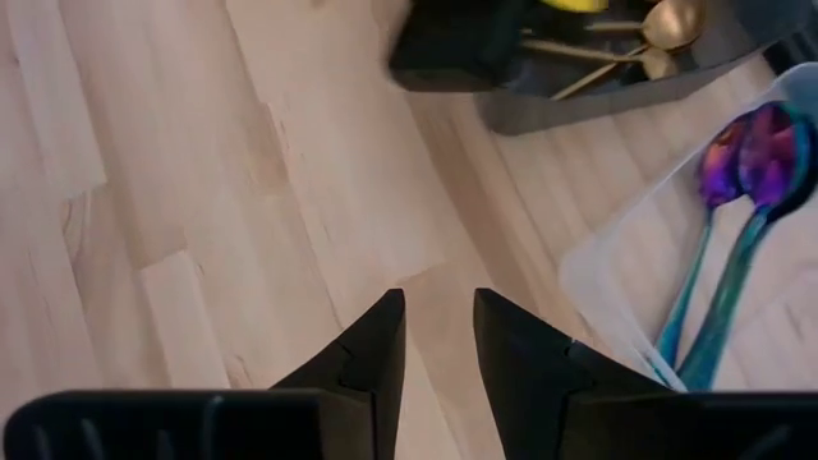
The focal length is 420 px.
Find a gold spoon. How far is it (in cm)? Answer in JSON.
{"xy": [671, 27], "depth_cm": 31.8}
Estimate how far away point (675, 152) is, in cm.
32.3
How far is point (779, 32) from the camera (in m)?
0.279
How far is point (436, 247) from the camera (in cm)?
31.7
